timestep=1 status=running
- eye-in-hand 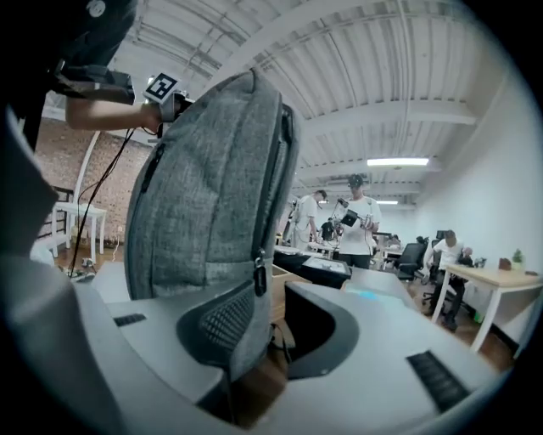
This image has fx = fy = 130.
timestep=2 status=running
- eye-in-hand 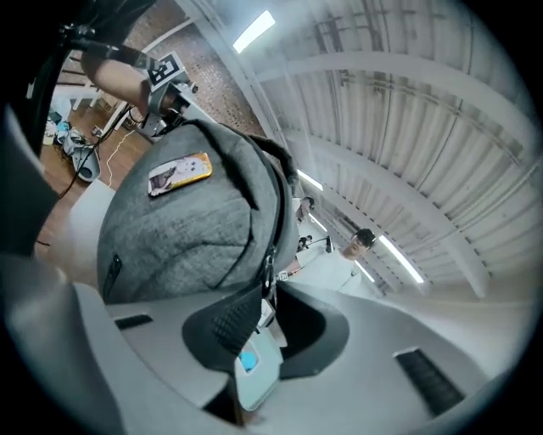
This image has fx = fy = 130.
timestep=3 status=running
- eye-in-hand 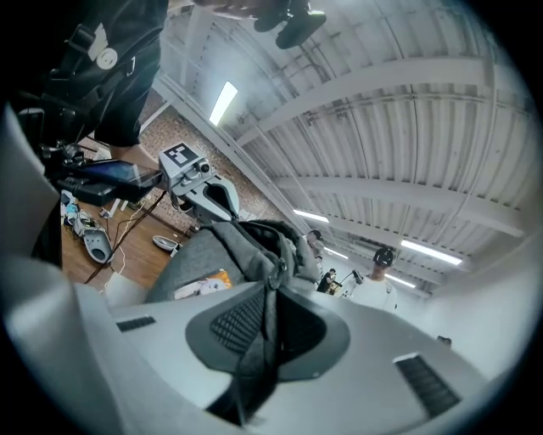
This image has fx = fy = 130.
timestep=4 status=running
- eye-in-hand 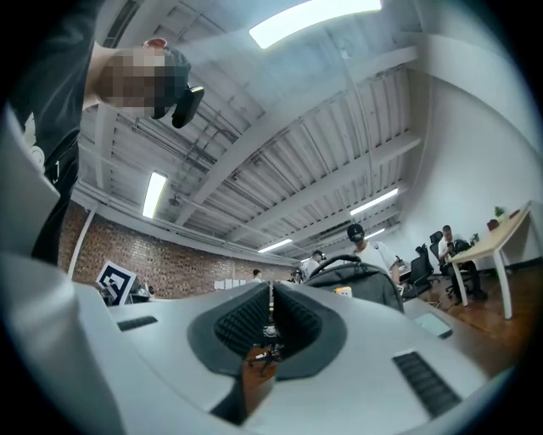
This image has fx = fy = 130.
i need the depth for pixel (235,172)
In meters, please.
2.1 m

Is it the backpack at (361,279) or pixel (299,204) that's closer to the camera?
the backpack at (361,279)

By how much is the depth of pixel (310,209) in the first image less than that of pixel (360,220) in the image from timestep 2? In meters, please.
0.9 m

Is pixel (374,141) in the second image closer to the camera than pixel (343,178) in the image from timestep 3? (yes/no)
yes

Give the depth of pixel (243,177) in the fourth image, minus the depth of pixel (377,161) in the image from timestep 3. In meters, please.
0.7 m

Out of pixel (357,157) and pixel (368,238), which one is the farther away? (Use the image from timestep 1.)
pixel (357,157)

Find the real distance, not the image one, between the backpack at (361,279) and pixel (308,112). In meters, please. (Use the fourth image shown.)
1.9 m

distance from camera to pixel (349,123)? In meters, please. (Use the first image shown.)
1.5 m

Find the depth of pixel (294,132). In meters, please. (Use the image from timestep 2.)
3.0 m

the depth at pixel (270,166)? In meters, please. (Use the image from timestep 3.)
3.5 m

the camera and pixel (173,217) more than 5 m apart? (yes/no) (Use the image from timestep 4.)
no

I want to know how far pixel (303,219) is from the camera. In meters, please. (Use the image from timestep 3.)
4.7 m

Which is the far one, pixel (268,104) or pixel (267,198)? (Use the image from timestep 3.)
pixel (267,198)

